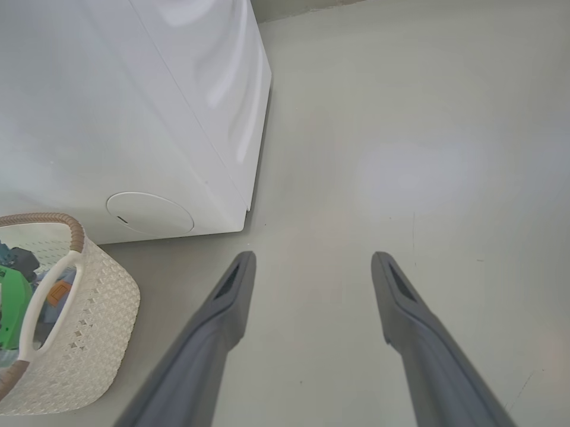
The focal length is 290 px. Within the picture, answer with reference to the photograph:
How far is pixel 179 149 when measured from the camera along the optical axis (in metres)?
0.291

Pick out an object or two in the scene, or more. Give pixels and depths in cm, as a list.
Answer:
- washing machine (103,119): 26.4 cm
- round cover (149,212): 38.8 cm
- basket (96,321): 33.5 cm

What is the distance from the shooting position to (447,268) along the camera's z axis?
1.145 ft

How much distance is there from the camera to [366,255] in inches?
15.07

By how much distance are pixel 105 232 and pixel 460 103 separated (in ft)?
2.043

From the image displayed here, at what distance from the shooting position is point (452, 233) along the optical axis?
37.3 centimetres

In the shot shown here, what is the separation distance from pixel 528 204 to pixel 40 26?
1.747 ft

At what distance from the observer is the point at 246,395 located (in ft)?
1.045

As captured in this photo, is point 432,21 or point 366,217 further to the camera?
point 432,21

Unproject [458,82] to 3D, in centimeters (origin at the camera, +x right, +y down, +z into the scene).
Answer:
(33.5, -25.5, 54.5)

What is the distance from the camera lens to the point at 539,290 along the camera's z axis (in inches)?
12.22

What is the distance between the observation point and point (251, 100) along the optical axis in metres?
0.536

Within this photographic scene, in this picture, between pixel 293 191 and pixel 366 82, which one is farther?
pixel 366 82

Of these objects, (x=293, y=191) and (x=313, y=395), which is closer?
(x=313, y=395)

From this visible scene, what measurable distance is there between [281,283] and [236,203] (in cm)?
12.7

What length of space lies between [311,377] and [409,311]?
27.8 cm

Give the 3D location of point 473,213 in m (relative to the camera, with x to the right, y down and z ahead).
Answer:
(0.254, -0.001, 0.383)

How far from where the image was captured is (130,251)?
0.469 meters
